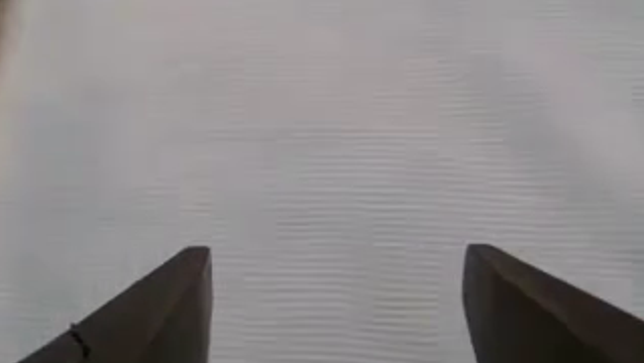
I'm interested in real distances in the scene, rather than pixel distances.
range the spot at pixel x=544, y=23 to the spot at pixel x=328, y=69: 6.3 centimetres
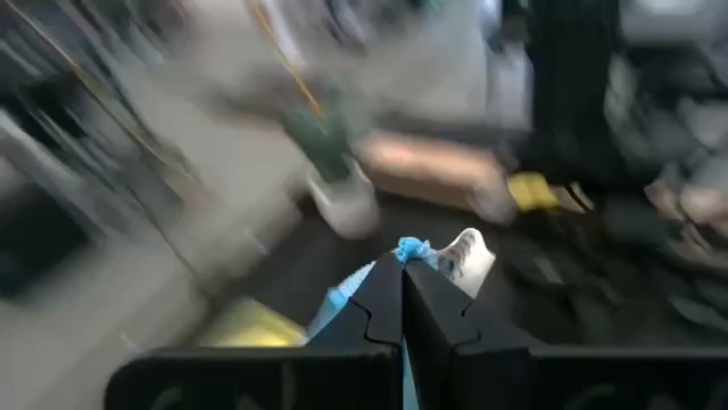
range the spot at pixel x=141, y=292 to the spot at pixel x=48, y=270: 54.8 centimetres
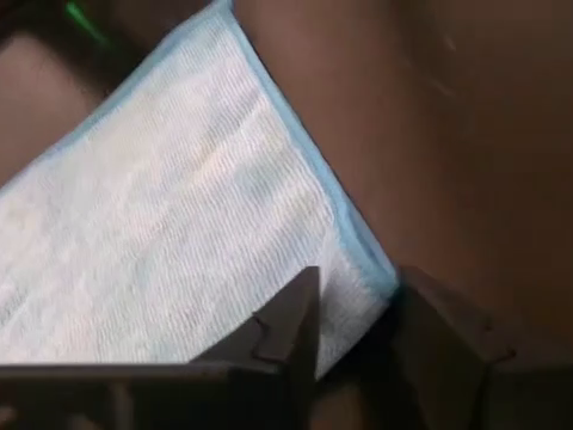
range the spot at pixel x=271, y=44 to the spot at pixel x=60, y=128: 15.8 centimetres
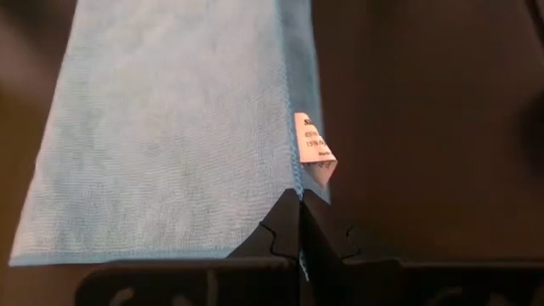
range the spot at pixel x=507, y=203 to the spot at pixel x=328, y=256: 12.8 centimetres
